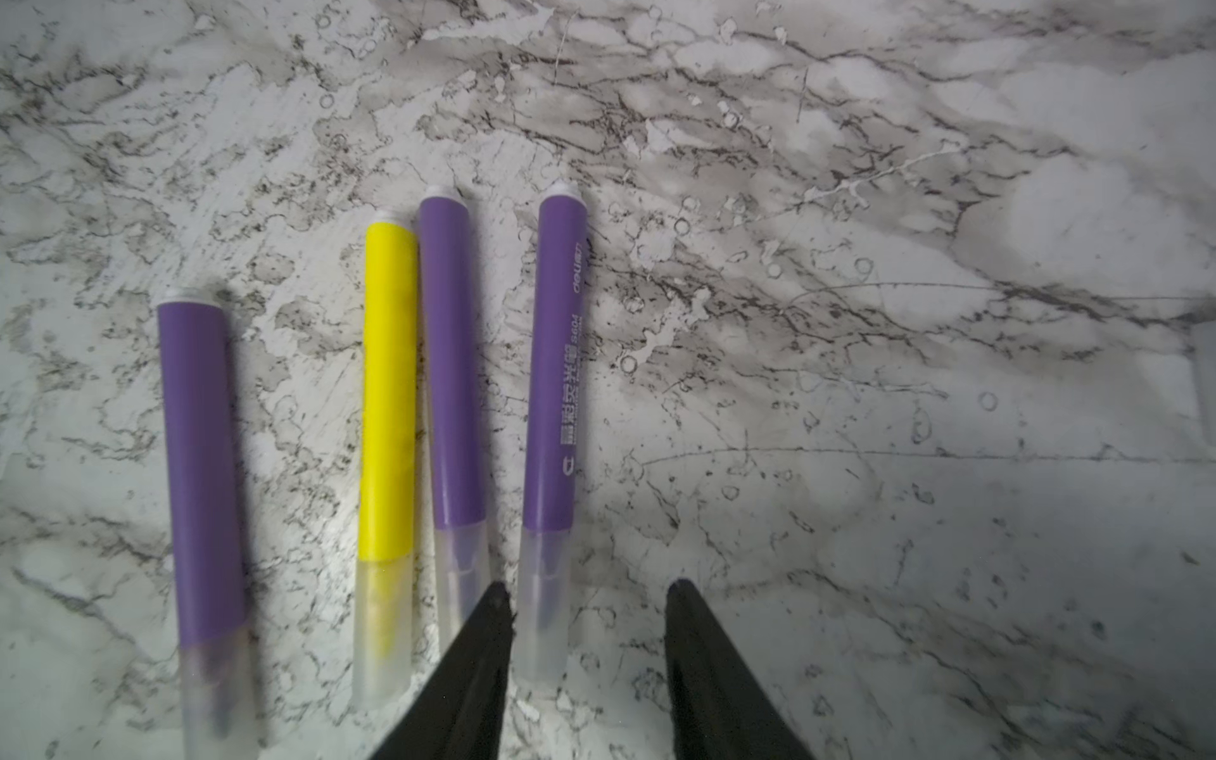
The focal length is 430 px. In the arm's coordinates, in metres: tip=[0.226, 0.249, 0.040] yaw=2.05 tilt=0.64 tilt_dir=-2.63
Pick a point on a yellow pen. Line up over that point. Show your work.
Yellow pen: pixel (390, 318)
Going straight down, the gripper lands at: (598, 569)
Gap right in the picture ≈ -0.063 m
Gap up in the picture ≈ 0.070 m
Picture right, in the arm's axes = (cos(yaw), sin(yaw)) = (cos(2.05), sin(2.05)) = (-0.461, 0.887)
Picture up, in the arm's axes = (-sin(yaw), cos(yaw)) = (-0.887, -0.461)
Move = gap right * picture right + gap up * picture up = -0.063 * (-0.461, 0.887) + 0.070 * (-0.887, -0.461) = (-0.033, -0.088) m
New position = tip + move = (0.226, 0.249) + (-0.033, -0.088) = (0.193, 0.161) m
Length of the move = sqrt((-0.033)^2 + (-0.088)^2) = 0.094 m
Lined up to begin with (within 0.02 m)? 0.094 >= 0.02, so no
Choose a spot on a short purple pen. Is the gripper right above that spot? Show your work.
Short purple pen: pixel (213, 631)
Going straight down, the gripper lands at: (598, 569)
Gap right in the picture ≈ -0.108 m
Gap up in the picture ≈ -0.015 m
Picture right, in the arm's axes = (cos(yaw), sin(yaw)) = (cos(2.05), sin(2.05)) = (-0.461, 0.887)
Picture up, in the arm's axes = (-sin(yaw), cos(yaw)) = (-0.887, -0.461)
Move = gap right * picture right + gap up * picture up = -0.108 * (-0.461, 0.887) + (-0.015) * (-0.887, -0.461) = (0.063, -0.089) m
New position = tip + move = (0.226, 0.249) + (0.063, -0.089) = (0.289, 0.160) m
Length of the move = sqrt(0.063^2 + (-0.089)^2) = 0.109 m
Lined up (within 0.02 m)? 0.109 >= 0.02, so no
